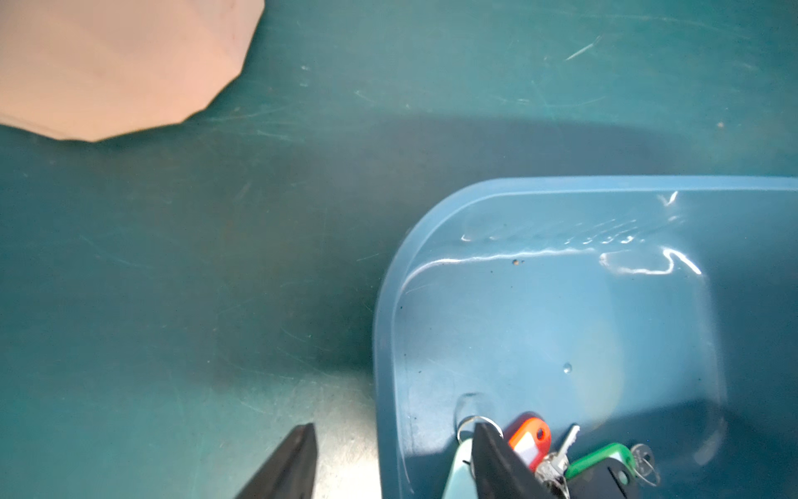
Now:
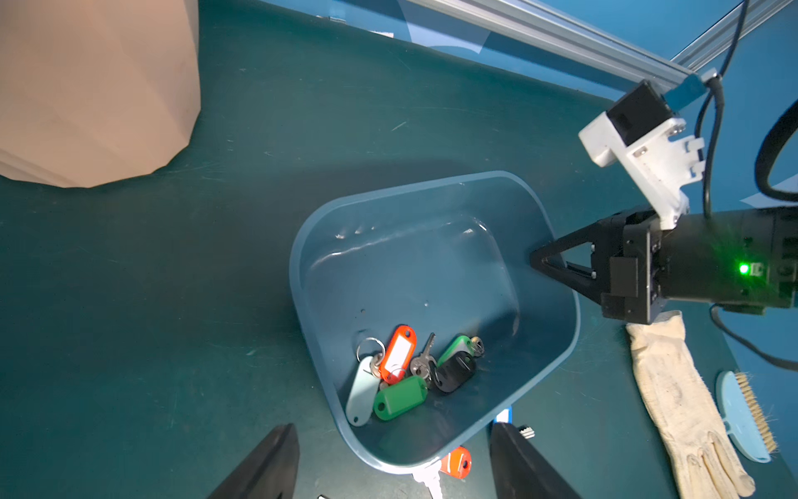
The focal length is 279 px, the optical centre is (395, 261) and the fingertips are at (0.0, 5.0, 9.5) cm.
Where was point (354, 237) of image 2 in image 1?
[484, 243]
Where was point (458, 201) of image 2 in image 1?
[661, 217]
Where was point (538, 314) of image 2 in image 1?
[765, 422]
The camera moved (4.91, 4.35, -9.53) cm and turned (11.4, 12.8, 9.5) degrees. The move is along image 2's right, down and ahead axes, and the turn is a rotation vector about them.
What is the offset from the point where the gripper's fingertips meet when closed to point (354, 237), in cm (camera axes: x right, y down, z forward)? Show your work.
Match in image 1: (484, 243)
Lens distortion: small
Corrected for the turn = (484, 243) rotated by (-11.4, -12.8, -9.5) degrees = (420, 289)
Shift in x = 420 − 354 = 66 px
Pixels from centre = 420 − 395 = 25 px
Depth = (focal length × move right − pixels from centre × move ahead) / shift = (279 × 4.91 − 25 × (-9.53)) / 66 = (1369.89 − (-238.25)) / 66 = 1608.14 / 66 = 24.4 cm
Right of the camera ≈ -3.5 cm
Down from the camera ≈ -1.9 cm
From the fingertips = (right, down, depth) − fingertips = (-3.5, -1.9, 24.4) − (0.0, 5.0, 9.5) = (-3.5, -6.9, 14.9) cm
If I closed now, would that point be between the fingertips? no
